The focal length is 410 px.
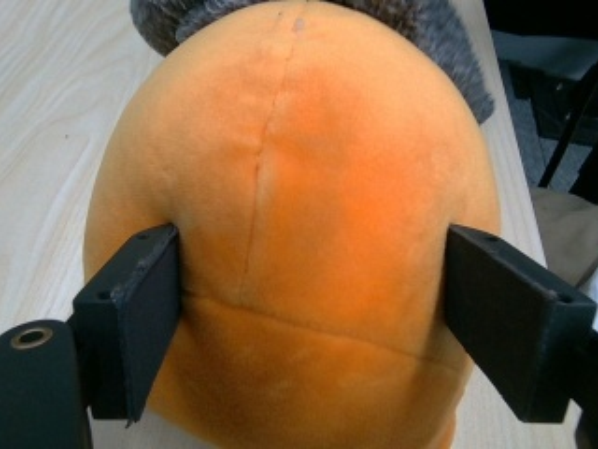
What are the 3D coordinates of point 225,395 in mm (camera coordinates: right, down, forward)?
(-16, 37, 87)

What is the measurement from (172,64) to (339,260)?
5.9 centimetres

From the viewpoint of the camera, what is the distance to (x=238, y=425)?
87mm

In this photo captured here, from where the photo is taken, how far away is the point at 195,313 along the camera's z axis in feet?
0.280

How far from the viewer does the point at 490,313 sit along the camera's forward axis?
0.075 metres

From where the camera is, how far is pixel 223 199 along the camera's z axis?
0.262ft

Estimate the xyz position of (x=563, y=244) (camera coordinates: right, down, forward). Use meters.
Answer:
(0.200, 0.015, 0.319)

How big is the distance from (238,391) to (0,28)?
0.933 ft

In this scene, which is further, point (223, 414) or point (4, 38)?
point (4, 38)

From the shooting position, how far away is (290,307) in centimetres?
7.9

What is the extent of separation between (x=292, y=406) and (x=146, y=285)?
39 millimetres

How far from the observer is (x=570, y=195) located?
0.365 m

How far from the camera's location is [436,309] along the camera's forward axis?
8.7 centimetres

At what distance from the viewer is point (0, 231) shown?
169 millimetres

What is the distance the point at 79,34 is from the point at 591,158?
51.3 centimetres

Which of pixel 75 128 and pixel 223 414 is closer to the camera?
pixel 223 414

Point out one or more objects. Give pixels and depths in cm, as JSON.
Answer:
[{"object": "orange plush ball", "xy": [290, 216], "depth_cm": 7.8}]

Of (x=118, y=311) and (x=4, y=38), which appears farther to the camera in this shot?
(x=4, y=38)
